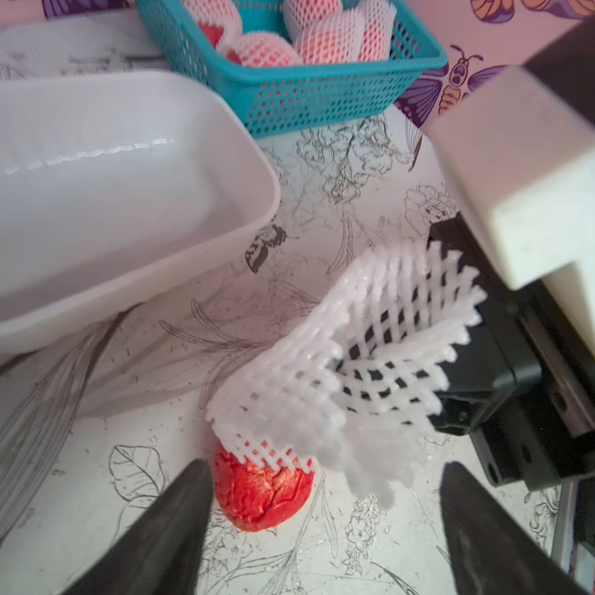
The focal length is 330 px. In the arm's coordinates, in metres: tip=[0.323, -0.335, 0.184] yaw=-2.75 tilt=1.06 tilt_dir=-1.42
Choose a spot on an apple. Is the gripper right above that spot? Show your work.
Apple: at (263, 493)
Spot straight below the gripper: (247, 492)
Error right in the image ≈ 0.009 m
Error up in the image ≈ 0.000 m
Image right, in the arm's axes = (cos(yaw), sin(yaw)) = (cos(-2.75), sin(-2.75)) = (-0.924, -0.382)
Image up, in the arm's axes = (-sin(yaw), cos(yaw)) = (0.382, -0.924)
Move = error right * image right + error up * image up = 0.009 * (-0.924, -0.382) + 0.000 * (0.382, -0.924) = (-0.008, -0.003) m
Target = tip + move = (0.323, -0.335) + (-0.008, -0.003) = (0.315, -0.338) m
Length of the move = sqrt((-0.008)^2 + (-0.003)^2) = 0.009 m
Lined up (within 0.02 m)? 0.009 < 0.02, so yes
